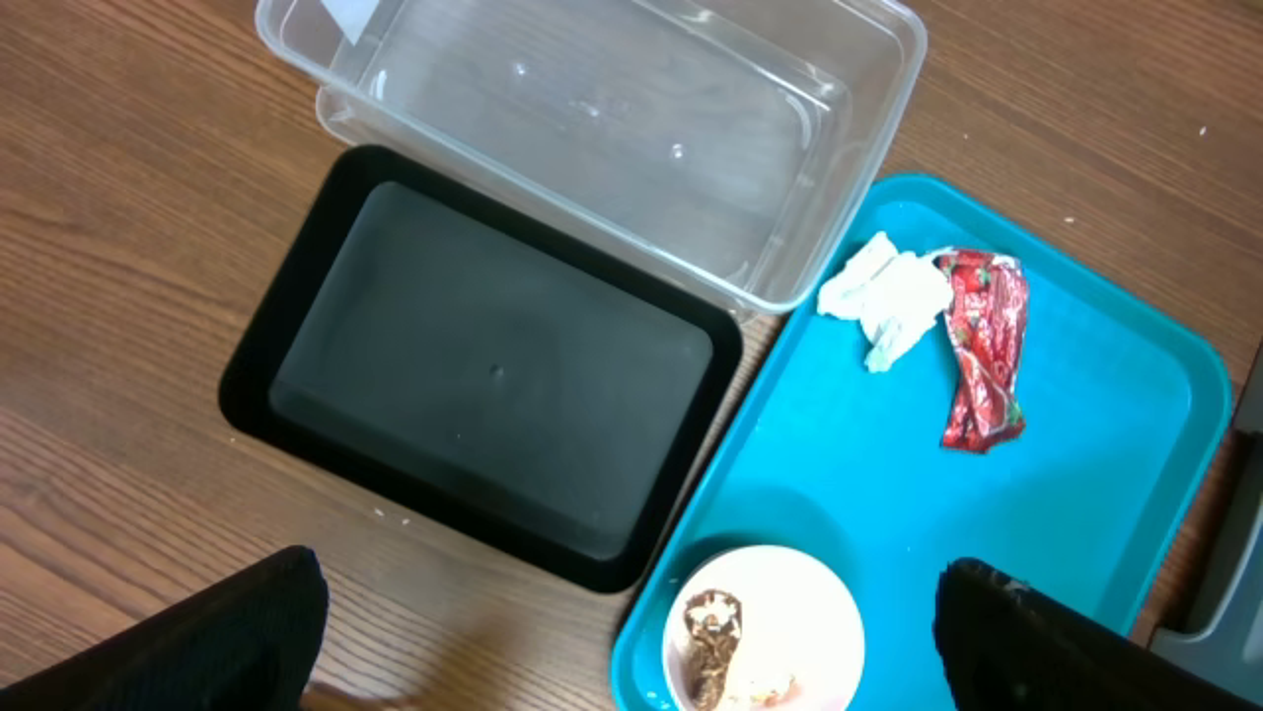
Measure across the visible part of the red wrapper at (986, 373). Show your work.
True size ≈ 13.0 cm
Edges: (981, 252), (990, 448)
Size in pixels = √((990 − 981)² + (448 − 252)²) = 196 px
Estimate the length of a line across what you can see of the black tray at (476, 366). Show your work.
True size ≈ 27.9 cm
Edges: (279, 273), (687, 467)
Size in pixels = √((687 − 279)² + (467 − 273)²) = 452 px
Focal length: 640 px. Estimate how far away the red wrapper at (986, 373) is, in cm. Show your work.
Distance = focal length × true size ÷ size in pixels = 640 × 13.0 ÷ 196 = 42.4 cm
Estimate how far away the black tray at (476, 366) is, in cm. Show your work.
Distance = focal length × true size ÷ size in pixels = 640 × 27.9 ÷ 452 = 39.5 cm
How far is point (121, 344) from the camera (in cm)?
39.6
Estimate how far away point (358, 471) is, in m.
0.402
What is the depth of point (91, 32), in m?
0.407
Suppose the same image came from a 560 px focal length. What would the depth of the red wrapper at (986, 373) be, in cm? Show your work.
Distance = focal length × true size ÷ size in pixels = 560 × 13.0 ÷ 196 = 37.1 cm
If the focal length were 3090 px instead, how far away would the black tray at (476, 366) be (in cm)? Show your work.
Distance = focal length × true size ÷ size in pixels = 3090 × 27.9 ÷ 452 = 190.7 cm
